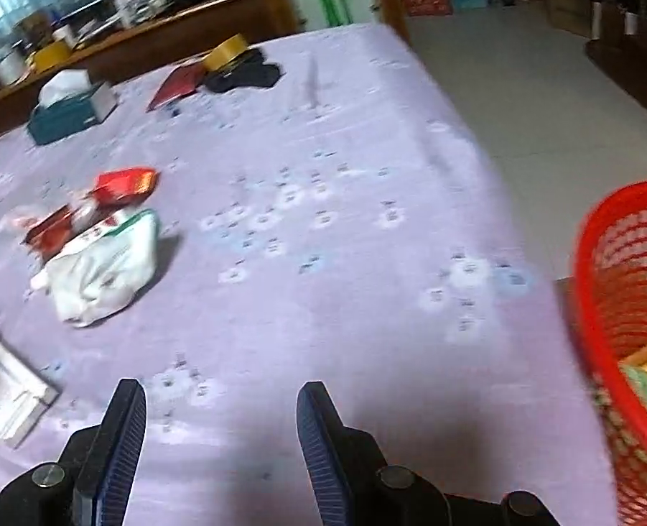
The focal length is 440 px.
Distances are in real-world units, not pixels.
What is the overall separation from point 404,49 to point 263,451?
0.56 metres

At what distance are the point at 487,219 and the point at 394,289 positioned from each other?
80mm

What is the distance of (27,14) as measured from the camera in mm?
917

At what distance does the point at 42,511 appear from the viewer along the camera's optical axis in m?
0.05

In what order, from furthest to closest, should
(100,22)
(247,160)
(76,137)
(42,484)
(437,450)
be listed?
(100,22)
(76,137)
(247,160)
(437,450)
(42,484)

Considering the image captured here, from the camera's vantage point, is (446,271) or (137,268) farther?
(137,268)

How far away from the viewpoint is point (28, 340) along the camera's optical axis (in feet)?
0.92

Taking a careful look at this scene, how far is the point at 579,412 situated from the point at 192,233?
0.29 m

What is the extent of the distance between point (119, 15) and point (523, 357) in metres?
1.08

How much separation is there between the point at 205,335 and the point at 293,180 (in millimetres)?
162

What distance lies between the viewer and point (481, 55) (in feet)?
8.32

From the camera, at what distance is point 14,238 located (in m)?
0.41

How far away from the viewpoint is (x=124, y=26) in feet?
2.87

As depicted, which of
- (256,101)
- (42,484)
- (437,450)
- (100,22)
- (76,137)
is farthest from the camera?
(100,22)

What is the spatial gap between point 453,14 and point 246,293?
13.043 feet

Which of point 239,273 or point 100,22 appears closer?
point 239,273

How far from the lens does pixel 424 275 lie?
250mm

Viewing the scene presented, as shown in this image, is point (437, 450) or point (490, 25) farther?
point (490, 25)

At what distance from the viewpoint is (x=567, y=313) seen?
0.21 m

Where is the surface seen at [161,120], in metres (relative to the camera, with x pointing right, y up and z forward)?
(-0.214, 0.198, 0.553)

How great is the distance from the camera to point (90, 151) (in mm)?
541

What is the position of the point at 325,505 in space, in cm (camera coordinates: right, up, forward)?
(0.3, -5.0, 8.2)

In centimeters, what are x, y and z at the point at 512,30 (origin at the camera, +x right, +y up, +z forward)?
(154.2, 172.6, 282.0)
